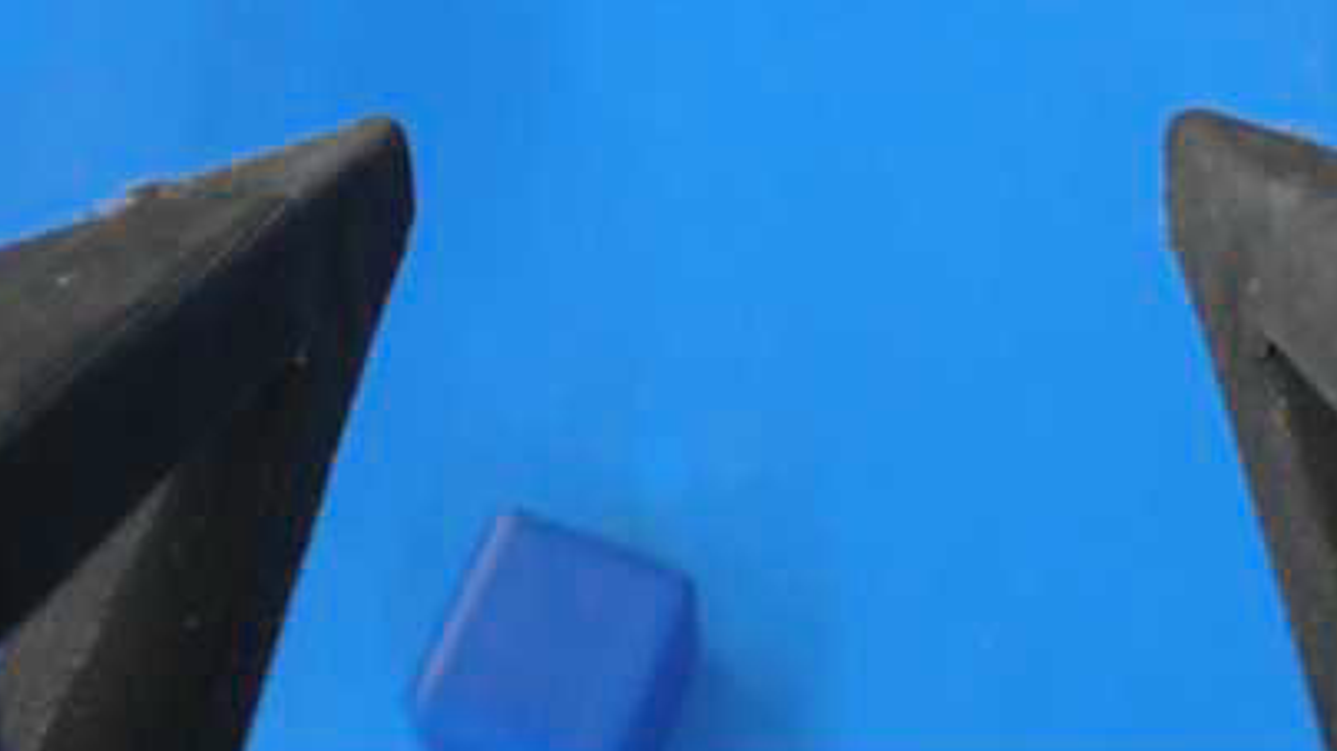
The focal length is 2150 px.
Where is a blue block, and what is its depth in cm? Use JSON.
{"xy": [560, 666], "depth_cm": 37.7}
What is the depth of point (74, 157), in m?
0.47
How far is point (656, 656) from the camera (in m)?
0.38
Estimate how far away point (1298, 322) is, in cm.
12.5
